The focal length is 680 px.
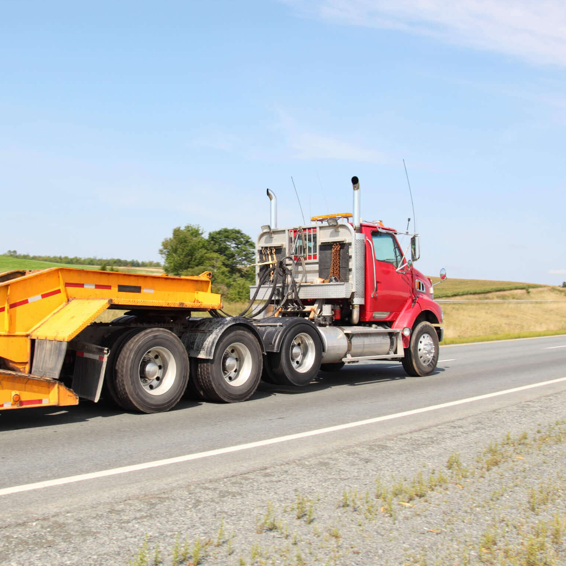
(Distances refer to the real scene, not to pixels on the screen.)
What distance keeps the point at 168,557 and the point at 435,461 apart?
3211 millimetres

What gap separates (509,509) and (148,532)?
8.42ft

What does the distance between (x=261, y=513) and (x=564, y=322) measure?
167 feet

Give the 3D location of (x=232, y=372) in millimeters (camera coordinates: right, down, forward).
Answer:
(-730, 1302, 9846)

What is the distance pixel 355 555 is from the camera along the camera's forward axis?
159 inches

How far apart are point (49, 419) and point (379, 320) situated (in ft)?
21.9

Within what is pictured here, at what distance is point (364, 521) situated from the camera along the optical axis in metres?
4.63

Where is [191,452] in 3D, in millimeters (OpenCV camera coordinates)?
(-879, 1621, 6516)

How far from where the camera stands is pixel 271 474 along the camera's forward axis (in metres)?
5.76

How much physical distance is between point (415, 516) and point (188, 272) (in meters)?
53.8

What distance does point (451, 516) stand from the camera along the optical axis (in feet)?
15.7

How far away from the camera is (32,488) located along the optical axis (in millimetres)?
5195

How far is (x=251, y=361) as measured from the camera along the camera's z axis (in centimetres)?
999

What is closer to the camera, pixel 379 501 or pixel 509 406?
pixel 379 501

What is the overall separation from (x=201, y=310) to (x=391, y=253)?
4801mm

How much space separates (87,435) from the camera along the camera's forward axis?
7236mm

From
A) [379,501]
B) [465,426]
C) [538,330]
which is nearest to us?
[379,501]

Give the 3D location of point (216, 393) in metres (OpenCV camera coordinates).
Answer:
(-0.91, 1.51, 9.32)

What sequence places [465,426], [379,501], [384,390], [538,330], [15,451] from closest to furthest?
[379,501] → [15,451] → [465,426] → [384,390] → [538,330]

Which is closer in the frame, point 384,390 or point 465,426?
point 465,426

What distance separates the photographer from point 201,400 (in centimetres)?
984

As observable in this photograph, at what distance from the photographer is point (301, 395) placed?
10.7 meters

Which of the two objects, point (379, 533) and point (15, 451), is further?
point (15, 451)
